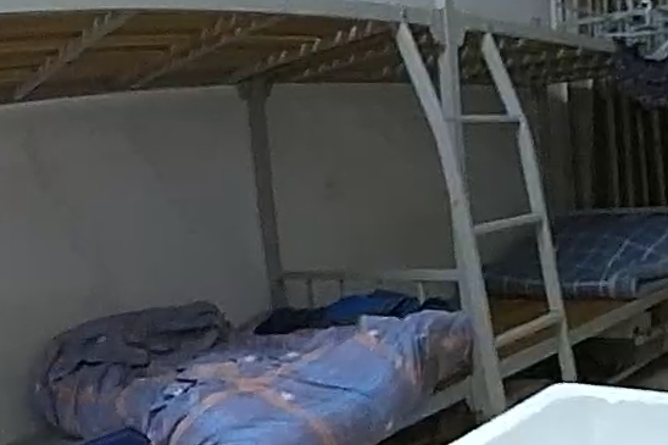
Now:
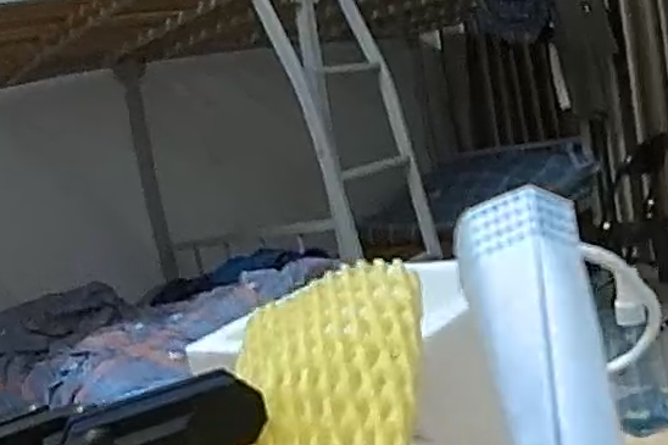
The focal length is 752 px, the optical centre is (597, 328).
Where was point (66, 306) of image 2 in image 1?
[171, 323]
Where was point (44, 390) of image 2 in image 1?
[142, 412]
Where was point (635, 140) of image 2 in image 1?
out of view
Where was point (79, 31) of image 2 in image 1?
[212, 46]
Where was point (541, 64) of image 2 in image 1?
out of view
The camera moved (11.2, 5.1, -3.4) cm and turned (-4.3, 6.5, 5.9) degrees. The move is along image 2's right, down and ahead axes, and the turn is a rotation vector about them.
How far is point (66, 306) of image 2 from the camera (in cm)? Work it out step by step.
Match in image 1: (171, 323)
Lens distortion: too large to triangulate
Estimated depth ≈ 184.5 cm
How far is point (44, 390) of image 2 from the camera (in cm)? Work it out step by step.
Match in image 1: (142, 412)
Lens distortion: too large to triangulate
Estimated depth ≈ 139.4 cm
